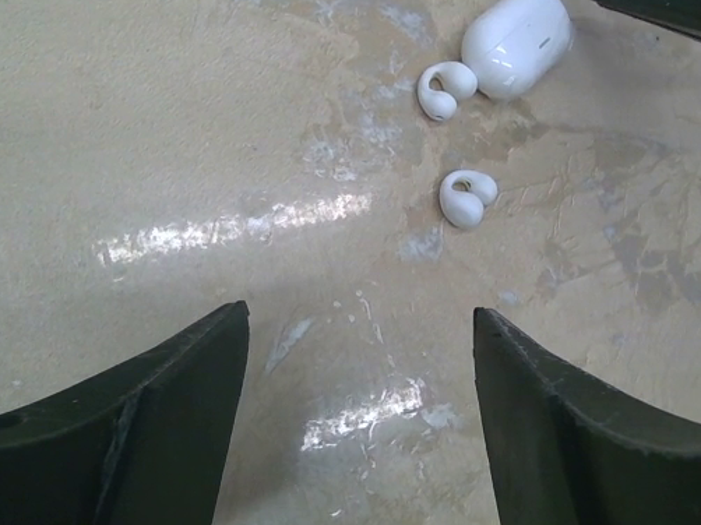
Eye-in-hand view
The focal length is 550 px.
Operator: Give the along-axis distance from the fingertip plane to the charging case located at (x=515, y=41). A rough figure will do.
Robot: 14 cm
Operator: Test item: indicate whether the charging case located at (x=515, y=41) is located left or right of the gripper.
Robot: right
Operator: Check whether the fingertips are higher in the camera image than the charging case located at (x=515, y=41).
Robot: no
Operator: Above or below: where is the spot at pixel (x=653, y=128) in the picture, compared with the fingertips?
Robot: above
